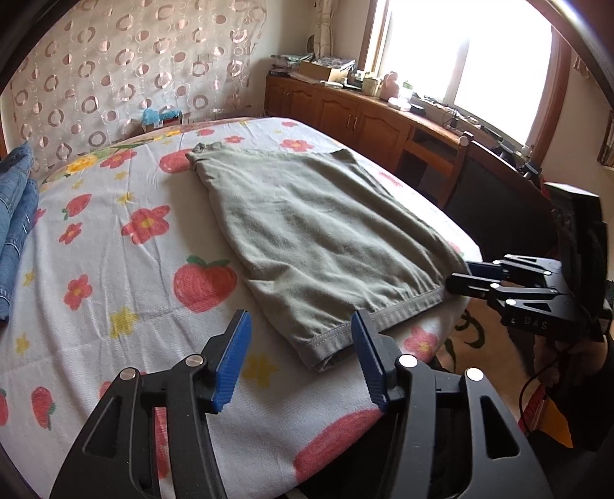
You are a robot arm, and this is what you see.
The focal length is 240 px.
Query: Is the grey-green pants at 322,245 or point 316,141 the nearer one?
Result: grey-green pants at 322,245
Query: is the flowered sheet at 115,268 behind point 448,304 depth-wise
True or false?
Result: false
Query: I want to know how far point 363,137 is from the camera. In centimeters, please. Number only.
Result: 120.4
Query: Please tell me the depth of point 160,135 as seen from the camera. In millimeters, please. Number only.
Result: 921
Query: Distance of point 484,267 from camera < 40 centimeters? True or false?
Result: true
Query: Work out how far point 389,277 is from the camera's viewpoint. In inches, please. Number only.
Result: 6.6
